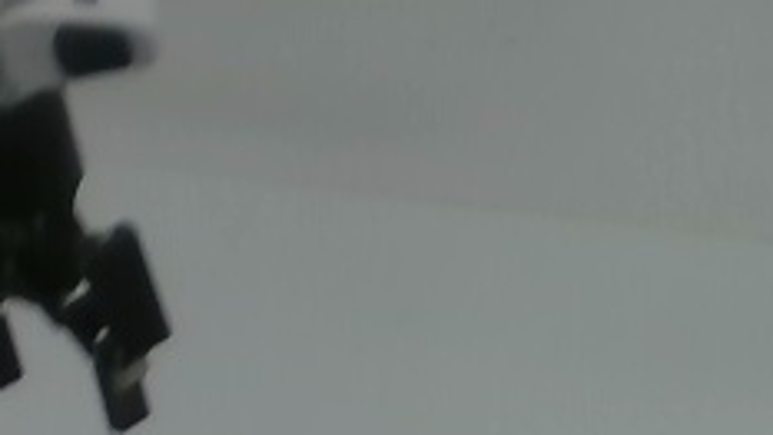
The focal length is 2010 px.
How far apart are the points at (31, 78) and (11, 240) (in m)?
0.090
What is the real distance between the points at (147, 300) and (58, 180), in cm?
6.6
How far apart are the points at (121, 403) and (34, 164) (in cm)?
12.0
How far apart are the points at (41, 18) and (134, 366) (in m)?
0.169
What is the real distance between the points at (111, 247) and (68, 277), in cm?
4.4
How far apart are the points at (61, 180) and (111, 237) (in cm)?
3.6
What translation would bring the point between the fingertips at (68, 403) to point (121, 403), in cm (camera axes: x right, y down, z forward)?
3.3, -0.2, -4.3
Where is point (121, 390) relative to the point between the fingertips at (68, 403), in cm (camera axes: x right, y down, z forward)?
3.4, -0.8, -4.8
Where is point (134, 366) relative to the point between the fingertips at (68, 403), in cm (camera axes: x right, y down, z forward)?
4.0, -1.9, -4.7
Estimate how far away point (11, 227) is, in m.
0.908
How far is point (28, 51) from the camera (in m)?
0.852
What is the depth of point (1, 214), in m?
0.883
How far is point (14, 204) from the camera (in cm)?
88.3
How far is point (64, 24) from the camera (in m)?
0.853
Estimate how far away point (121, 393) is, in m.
0.924
